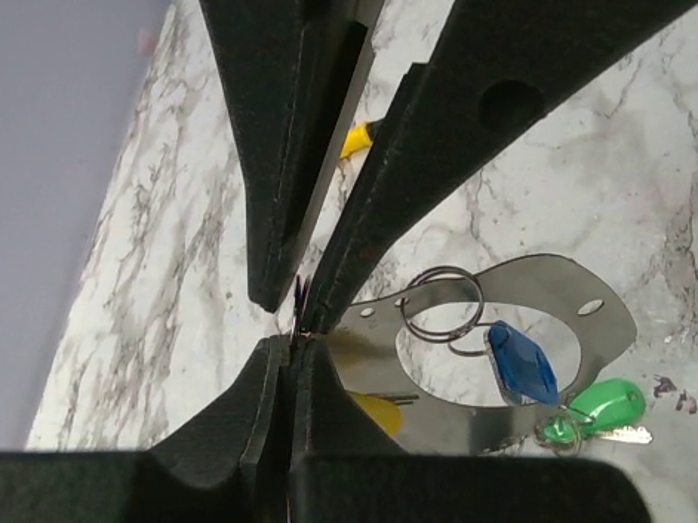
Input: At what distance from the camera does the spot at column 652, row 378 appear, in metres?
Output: 0.270 metres
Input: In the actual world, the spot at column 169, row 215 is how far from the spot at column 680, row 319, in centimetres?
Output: 47.3 centimetres
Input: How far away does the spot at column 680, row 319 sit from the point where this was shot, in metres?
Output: 0.272 metres
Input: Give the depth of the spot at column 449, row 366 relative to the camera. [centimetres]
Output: 33.3 centimetres
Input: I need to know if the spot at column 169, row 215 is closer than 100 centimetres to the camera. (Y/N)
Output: Y
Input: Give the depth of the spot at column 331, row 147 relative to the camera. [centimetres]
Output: 11.3 centimetres
